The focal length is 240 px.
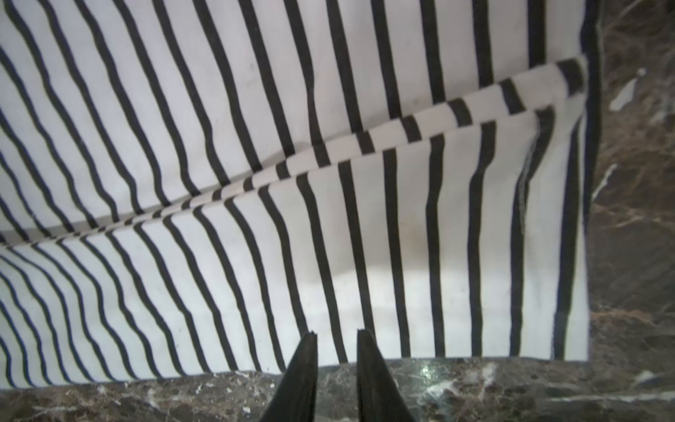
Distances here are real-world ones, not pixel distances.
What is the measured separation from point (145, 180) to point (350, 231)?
11.3 cm

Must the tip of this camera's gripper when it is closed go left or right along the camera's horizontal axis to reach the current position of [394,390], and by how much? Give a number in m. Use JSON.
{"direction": "right", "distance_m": 0.017}

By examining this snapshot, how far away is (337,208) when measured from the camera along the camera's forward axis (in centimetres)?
11.9

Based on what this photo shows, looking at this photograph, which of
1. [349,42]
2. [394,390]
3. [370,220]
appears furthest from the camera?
[370,220]

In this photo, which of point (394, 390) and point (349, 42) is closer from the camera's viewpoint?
point (394, 390)

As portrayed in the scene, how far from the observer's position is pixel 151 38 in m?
0.107

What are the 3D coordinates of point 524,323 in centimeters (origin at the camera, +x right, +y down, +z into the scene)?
(9.9, 5.7, 12.5)

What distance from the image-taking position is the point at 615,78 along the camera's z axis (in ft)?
0.299

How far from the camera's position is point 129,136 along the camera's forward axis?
0.397ft

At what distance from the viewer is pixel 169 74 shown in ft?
0.361

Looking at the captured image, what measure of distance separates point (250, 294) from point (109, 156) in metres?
0.102

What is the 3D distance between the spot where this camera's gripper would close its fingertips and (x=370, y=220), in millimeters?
54

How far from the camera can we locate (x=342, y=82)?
4.04 inches

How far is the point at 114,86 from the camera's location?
11.5 centimetres

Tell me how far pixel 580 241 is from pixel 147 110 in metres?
0.215

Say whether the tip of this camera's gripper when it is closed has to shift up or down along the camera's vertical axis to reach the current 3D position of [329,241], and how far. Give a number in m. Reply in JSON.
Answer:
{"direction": "up", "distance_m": 0.035}

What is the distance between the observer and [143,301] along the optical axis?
0.152m

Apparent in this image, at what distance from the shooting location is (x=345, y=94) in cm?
10.4

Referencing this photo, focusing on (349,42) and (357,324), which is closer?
(349,42)

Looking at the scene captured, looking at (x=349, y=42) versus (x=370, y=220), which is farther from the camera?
(x=370, y=220)

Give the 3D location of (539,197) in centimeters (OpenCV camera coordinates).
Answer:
(9.1, -0.5, 10.6)

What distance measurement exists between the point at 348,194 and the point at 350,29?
0.214 feet

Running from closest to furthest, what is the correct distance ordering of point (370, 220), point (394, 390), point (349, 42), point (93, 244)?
point (394, 390)
point (349, 42)
point (370, 220)
point (93, 244)

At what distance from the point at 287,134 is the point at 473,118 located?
0.267 feet

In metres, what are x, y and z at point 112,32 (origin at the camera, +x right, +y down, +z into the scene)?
(-0.103, -0.075, 0.108)

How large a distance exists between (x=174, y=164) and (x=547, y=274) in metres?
0.195

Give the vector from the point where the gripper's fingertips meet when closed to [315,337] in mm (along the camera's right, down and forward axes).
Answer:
(-7, -6, -6)
